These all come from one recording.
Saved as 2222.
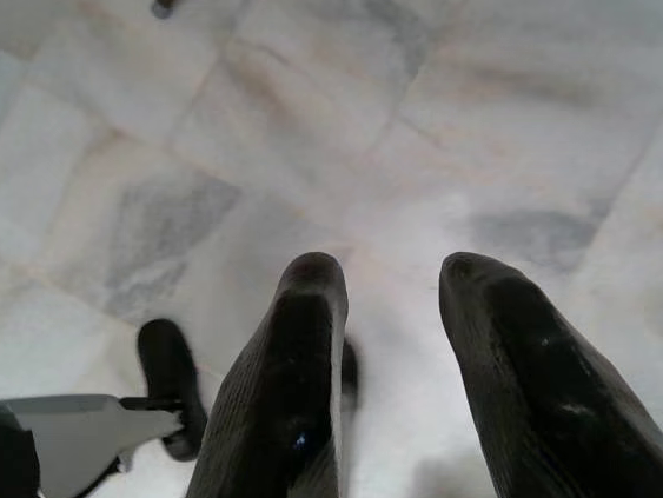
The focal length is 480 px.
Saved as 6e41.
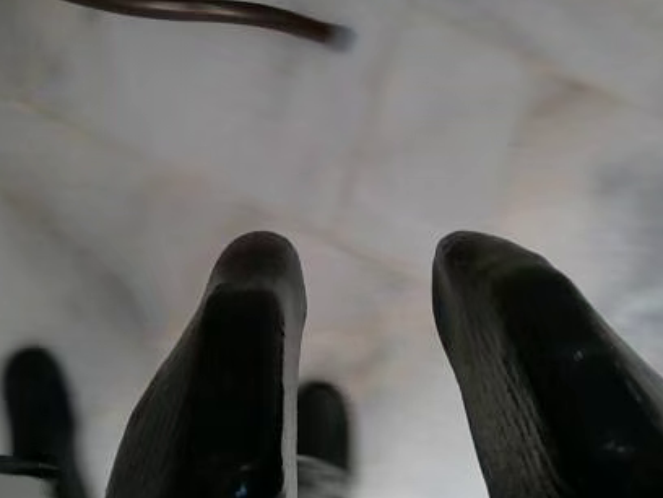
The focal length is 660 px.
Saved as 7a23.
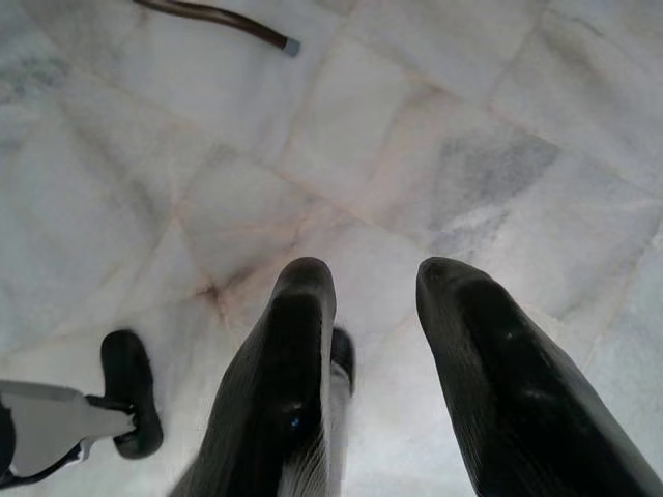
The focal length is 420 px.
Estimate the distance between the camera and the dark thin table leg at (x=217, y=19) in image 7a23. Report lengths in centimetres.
60.7
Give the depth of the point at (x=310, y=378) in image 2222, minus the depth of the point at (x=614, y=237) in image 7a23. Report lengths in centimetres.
-57.5
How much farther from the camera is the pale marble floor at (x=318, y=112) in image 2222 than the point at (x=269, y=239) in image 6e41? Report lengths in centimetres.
58.8
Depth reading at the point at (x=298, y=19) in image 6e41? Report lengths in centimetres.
62.8
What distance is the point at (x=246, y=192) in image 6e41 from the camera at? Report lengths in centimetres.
66.5
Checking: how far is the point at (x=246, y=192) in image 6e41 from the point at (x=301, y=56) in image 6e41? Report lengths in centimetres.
15.8
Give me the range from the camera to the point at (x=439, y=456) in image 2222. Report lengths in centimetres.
60.8
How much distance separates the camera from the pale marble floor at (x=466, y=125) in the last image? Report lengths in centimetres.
66.5
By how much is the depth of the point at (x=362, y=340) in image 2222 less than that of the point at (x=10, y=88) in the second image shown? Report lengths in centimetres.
10.7
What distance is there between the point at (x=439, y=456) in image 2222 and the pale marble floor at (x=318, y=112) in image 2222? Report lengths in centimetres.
49.0
